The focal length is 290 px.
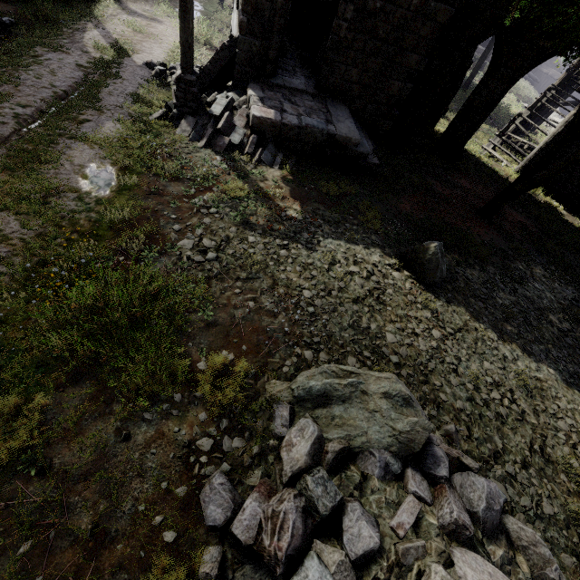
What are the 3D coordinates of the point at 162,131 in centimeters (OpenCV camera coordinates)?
(-341, -424, 777)

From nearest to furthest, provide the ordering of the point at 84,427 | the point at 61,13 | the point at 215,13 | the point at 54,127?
the point at 84,427 < the point at 54,127 < the point at 61,13 < the point at 215,13

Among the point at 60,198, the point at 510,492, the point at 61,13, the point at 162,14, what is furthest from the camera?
the point at 162,14

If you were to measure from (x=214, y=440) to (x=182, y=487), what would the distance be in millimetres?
567

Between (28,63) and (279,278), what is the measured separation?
942 cm

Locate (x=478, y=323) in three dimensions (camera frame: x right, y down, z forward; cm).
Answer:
(443, 80, 684)

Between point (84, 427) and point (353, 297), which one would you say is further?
point (353, 297)

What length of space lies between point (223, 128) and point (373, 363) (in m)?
7.52

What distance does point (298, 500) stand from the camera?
10.3 feet

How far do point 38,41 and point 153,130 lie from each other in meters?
5.32

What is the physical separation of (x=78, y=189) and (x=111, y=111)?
355cm

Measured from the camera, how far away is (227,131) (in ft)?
27.7

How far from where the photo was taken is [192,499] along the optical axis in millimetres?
3293

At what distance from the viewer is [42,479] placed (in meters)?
3.06

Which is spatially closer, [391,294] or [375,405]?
[375,405]

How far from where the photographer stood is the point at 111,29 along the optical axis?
1129 cm

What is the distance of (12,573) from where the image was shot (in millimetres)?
2623

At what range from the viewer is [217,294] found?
5.17 m

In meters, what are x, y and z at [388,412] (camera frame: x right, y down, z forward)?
(1.29, 1.61, 3.80)

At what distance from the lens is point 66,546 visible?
2.82 metres

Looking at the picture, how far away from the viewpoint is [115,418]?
3.54 m

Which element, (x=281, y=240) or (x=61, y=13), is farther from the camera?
(x=61, y=13)

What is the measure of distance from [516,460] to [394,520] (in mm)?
3102
